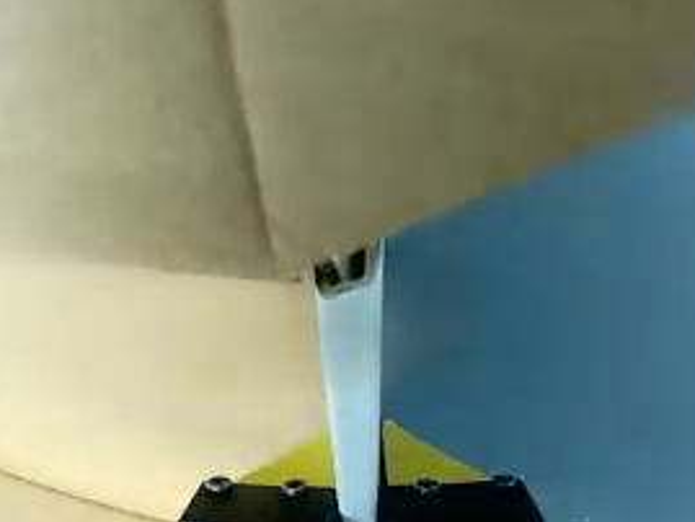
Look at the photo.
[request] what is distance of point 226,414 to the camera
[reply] 12.2 centimeters
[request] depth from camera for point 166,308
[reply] 10.5 centimeters
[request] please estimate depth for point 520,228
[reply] 21.7 centimeters
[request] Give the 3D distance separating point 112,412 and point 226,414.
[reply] 3.4 centimeters
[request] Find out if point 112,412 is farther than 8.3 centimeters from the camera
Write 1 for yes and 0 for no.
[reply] 1
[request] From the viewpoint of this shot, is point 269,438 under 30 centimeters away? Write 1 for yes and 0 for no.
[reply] 1
